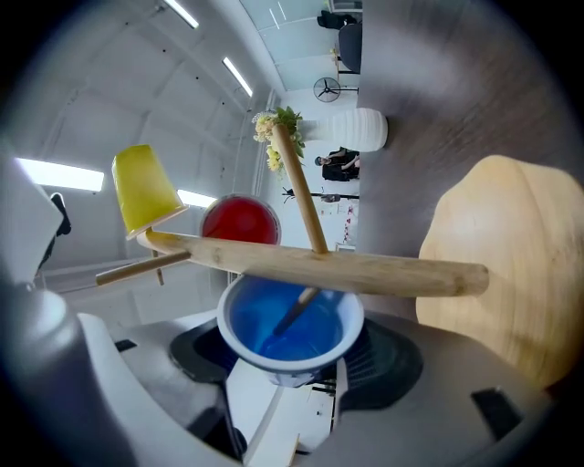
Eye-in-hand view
Input: Say the depth of pixel 293,241. [cm] No need to be exact. Say it as you would aloud.
Output: Three hundred fifty-seven centimetres
Input: How far off is pixel 189,184 from whoever took this picture, in cm? No need to be exact. Say it as you would aloud.
Output: Two hundred twenty-five centimetres
Input: Does pixel 211,306 lie beyond 100 centimetres of the camera? Reply YES or NO.
Output: YES
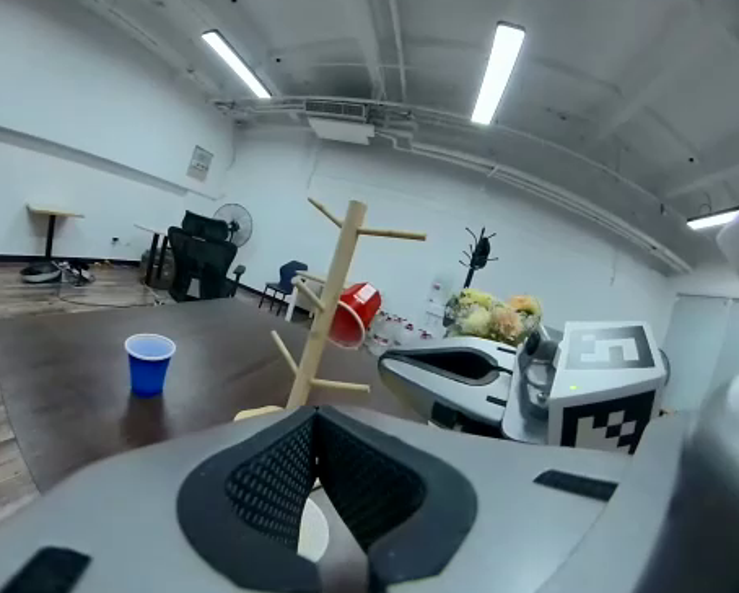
Input: Say the depth of pixel 179,346. [cm] No need to be exact. Say it as you would aloud.
Output: Forty-one centimetres
Input: How far off is pixel 386,147 from whoever took this picture, in cm? No need to be exact. Say it as you would aloud.
Output: Three hundred forty-two centimetres
Input: Does pixel 341,111 lie beyond 560 centimetres of the camera? Reply YES or NO.
Output: NO
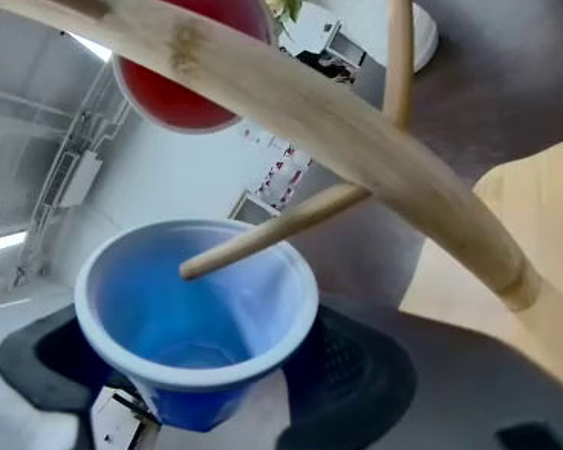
Input: Say the depth of pixel 300,173. [cm] No need to be exact. Say it as you would aloud.
Output: Two hundred ninety-five centimetres
Input: How far off is pixel 95,205 from whoever took this picture, in cm? No need to be exact. Say it as you would aloud.
Output: Two hundred ninety centimetres
Input: Does pixel 178,204 lie beyond 400 centimetres of the camera? Reply YES or NO.
Output: NO
